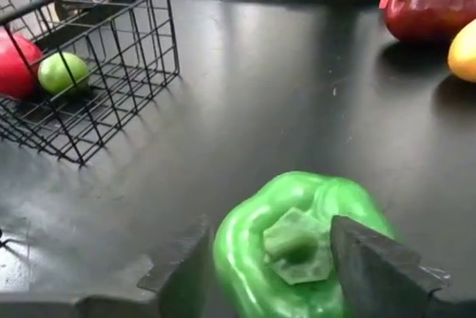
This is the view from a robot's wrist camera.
Question: Suppose a bug flipped the camera feed horizontally. Would the green pepper at 290,313 then show up to the right or left of the red pepper at 2,72?
[1] left
[2] right
Answer: 1

Question: If they were exactly equal in size, which would fill less of the frame: the red pepper at 2,72 or the green pepper at 290,313?
[1] the red pepper
[2] the green pepper
Answer: 1

Question: Which direction, right or left, in the image should the green pepper at 290,313 be carried to place it onto the red pepper at 2,72?
[1] left
[2] right
Answer: 1

